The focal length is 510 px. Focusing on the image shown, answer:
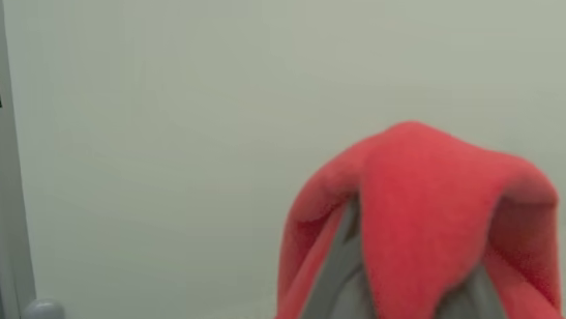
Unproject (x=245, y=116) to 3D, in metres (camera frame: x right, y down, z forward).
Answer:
(-0.045, -0.054, 0.659)

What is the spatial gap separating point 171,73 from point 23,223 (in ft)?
0.752

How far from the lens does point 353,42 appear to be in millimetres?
670

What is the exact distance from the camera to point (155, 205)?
2.180 feet

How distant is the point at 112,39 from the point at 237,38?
0.440 feet

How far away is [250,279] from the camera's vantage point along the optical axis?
0.753 metres

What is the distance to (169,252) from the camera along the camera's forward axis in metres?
0.694

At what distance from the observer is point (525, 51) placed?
2.556 feet

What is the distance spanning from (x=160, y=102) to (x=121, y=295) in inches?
10.02

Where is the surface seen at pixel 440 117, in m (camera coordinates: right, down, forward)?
(0.244, -0.064, 0.760)

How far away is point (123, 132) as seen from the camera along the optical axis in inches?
24.36

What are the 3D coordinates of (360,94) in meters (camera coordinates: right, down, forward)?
(0.108, -0.090, 0.702)

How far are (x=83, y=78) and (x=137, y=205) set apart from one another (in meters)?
0.164

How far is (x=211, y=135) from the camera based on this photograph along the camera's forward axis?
0.654m

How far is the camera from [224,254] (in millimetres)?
724

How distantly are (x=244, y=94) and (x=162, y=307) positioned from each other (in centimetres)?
30.1

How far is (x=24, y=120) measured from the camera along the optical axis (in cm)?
58.3
